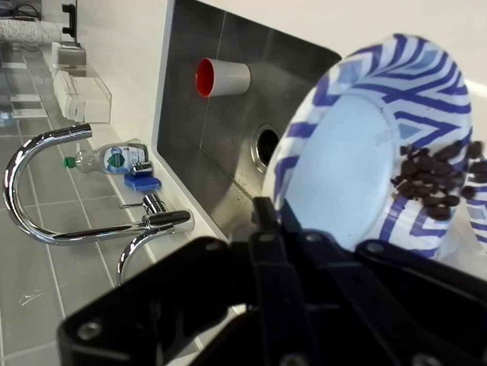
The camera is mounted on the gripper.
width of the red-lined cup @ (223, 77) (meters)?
About 0.077m.
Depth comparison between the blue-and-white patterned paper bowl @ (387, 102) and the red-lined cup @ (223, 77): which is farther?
The red-lined cup.
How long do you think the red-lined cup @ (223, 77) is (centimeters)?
About 13.4cm.
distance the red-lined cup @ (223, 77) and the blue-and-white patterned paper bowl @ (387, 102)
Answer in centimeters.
About 72.0cm.
